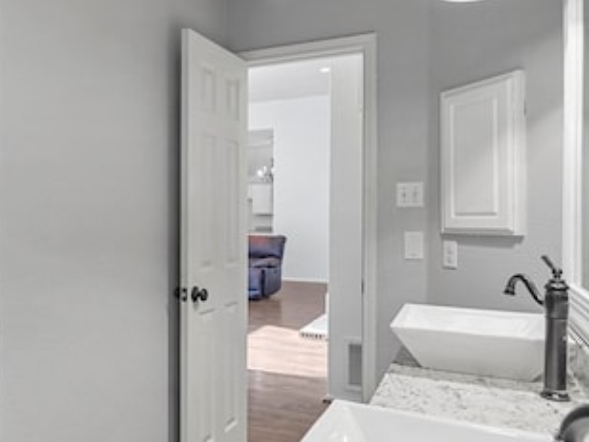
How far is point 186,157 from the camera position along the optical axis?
7.23 feet

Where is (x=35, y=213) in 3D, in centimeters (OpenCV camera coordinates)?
(-80, -2, 146)

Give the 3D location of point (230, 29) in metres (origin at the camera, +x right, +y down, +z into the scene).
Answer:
(-0.38, -1.08, 2.88)

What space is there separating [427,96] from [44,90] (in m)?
1.74

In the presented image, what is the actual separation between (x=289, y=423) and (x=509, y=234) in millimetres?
1799

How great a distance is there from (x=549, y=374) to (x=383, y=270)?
118 cm

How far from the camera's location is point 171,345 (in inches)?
90.7

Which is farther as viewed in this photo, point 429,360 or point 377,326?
point 377,326

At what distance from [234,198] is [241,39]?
92 cm

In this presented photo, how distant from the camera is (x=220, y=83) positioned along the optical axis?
2509 millimetres

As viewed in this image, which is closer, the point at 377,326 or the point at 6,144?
the point at 6,144

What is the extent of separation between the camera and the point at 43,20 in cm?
148

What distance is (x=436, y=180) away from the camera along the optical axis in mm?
2527

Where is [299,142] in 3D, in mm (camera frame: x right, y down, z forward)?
(-4, -1281, 8573)

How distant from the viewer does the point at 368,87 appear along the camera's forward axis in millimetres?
2651

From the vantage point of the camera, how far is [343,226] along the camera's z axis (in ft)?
12.1

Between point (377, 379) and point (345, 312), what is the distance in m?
0.90

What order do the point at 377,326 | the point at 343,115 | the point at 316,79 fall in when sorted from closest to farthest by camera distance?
the point at 377,326, the point at 343,115, the point at 316,79

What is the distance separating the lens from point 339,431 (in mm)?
1109

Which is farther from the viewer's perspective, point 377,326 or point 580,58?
point 377,326

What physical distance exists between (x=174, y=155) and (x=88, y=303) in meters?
0.85

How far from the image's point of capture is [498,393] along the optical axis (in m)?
1.51

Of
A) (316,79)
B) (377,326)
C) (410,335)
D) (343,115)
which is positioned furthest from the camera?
(316,79)
